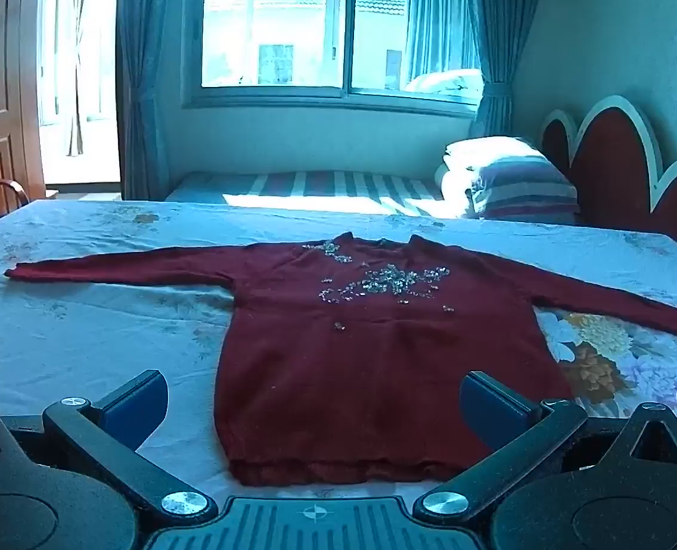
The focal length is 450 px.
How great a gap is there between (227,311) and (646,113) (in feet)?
5.775

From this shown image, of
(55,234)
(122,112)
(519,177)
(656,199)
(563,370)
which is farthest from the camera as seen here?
(122,112)

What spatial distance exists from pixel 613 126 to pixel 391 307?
158.9 centimetres

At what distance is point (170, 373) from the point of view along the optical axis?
0.430 m

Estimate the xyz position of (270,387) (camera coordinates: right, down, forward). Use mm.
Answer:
(-64, 107, 412)

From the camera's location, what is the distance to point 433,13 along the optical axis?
6.912ft

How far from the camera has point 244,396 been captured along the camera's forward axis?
1.298ft

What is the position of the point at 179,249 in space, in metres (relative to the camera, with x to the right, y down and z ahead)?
(-0.263, -0.041, 0.703)

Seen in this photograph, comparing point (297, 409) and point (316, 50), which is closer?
point (297, 409)

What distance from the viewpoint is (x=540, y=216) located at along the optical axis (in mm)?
1660

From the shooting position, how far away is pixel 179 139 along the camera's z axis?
220.7 centimetres

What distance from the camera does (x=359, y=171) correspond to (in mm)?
2347

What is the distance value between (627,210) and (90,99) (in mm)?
4097

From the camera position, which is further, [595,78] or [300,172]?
[300,172]

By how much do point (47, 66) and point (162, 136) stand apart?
258.5cm

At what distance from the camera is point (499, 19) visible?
192.7cm

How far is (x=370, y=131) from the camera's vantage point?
7.442 feet

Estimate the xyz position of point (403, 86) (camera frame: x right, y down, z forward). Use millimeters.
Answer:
(371, -1042, 2304)

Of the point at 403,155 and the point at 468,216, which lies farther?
the point at 403,155

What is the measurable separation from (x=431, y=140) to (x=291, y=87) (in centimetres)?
80.0

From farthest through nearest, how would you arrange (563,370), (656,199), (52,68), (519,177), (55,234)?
(52,68) → (519,177) → (656,199) → (55,234) → (563,370)

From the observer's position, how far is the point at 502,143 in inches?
74.50

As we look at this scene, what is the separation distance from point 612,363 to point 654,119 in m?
1.429
